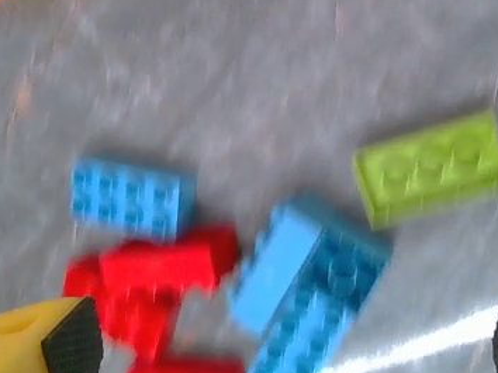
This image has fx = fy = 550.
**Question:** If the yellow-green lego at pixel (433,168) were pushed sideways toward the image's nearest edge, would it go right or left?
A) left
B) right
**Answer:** B

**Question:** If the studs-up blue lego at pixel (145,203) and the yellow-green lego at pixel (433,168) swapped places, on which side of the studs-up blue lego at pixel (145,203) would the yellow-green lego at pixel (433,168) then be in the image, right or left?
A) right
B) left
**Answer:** B

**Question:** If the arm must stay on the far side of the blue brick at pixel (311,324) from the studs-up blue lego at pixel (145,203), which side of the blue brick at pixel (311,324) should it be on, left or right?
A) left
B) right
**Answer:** B

